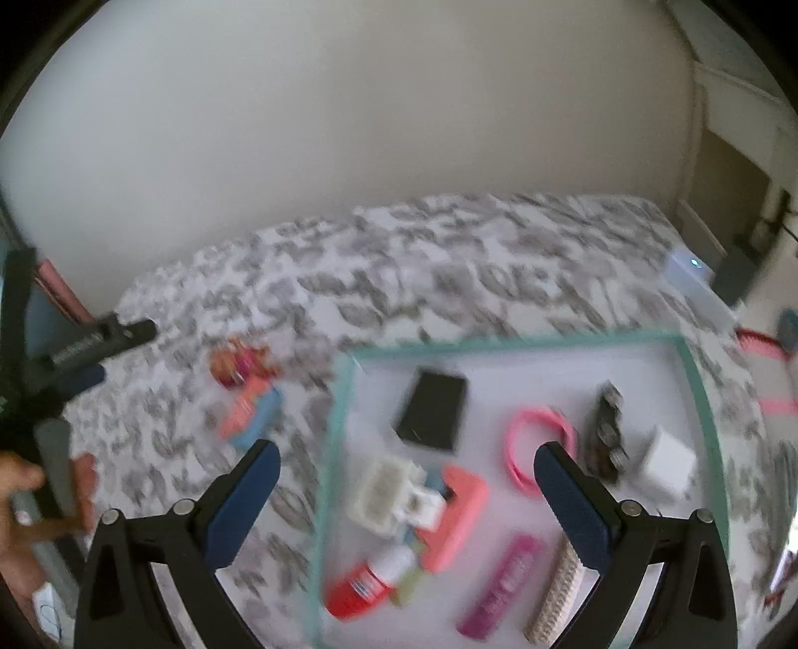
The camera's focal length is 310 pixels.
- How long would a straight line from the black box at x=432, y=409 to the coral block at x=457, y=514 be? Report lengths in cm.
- around 7.2 cm
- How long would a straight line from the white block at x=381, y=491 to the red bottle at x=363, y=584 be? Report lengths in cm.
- around 6.2 cm
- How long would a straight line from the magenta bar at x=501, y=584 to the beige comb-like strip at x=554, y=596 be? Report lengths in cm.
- around 3.5 cm
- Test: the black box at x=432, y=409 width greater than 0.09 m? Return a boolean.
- false
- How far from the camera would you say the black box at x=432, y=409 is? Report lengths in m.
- around 0.203 m
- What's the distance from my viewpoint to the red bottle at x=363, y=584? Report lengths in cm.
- around 14.2 cm
